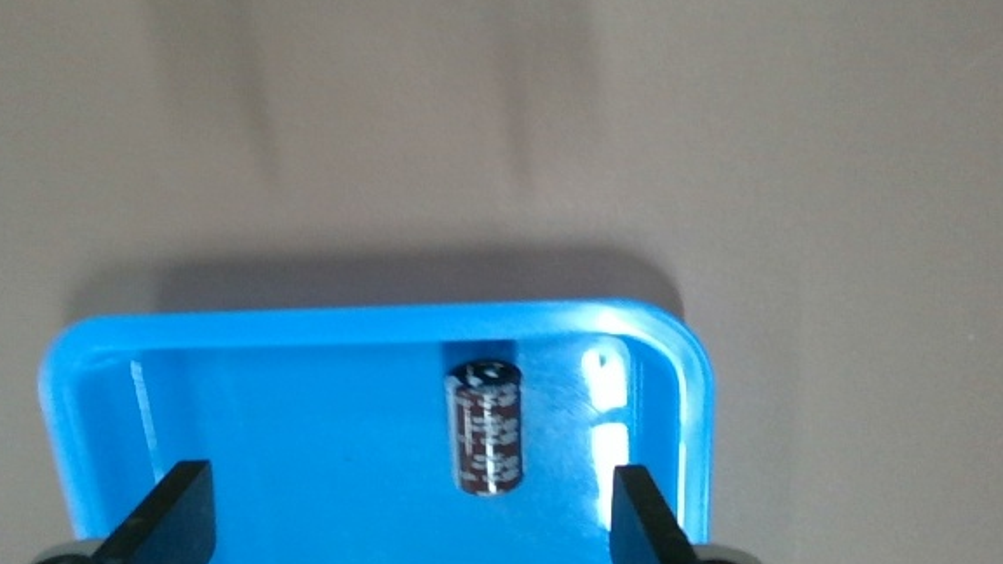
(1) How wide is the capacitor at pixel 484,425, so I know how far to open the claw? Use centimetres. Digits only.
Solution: 2.8
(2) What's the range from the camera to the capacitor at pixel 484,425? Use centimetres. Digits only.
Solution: 25.5
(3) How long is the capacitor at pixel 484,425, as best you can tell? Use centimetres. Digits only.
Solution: 5.2
